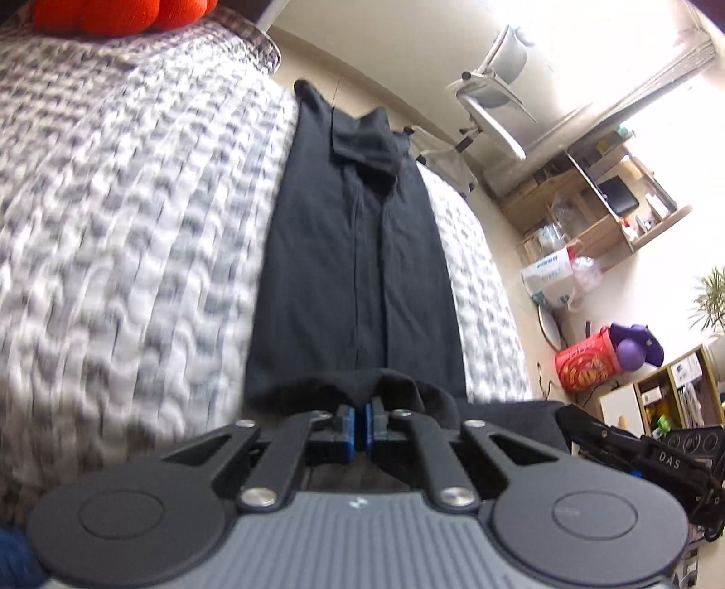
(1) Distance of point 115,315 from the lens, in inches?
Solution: 6.6 inches
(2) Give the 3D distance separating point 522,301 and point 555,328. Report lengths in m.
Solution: 0.368 meters
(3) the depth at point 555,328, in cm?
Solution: 184.3 centimeters
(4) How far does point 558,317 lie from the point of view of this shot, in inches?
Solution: 74.4 inches
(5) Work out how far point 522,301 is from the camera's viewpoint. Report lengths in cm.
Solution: 172.2 centimeters
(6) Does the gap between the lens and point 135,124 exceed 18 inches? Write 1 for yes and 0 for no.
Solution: 0
